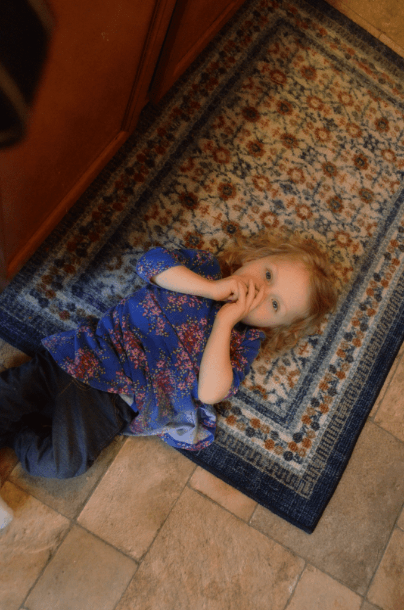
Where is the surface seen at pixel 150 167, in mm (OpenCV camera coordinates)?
(-160, -427, 1291)

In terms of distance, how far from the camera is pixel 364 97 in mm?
1519

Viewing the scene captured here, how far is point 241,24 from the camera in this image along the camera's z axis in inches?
57.2

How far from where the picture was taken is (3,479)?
1090 mm

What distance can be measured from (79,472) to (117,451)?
0.14 m

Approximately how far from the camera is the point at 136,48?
3.28ft

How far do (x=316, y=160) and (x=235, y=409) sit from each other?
0.88 metres

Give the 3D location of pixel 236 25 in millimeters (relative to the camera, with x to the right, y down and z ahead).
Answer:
(119, -971, 1447)

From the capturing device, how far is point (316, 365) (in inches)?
51.2

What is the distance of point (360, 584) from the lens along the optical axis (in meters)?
1.22

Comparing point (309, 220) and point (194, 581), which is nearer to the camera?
point (194, 581)

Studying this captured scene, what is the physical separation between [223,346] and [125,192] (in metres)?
0.59

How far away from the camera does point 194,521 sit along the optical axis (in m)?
1.17

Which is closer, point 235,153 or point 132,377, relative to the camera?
point 132,377

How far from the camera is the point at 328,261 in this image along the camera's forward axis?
1.29 m

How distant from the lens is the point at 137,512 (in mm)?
1142

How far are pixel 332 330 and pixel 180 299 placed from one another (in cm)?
55

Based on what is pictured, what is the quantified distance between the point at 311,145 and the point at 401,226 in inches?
16.3

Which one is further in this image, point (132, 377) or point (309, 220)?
point (309, 220)

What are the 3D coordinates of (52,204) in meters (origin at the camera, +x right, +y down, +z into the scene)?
(-0.39, -0.26, 1.08)

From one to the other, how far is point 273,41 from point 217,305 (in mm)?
1026
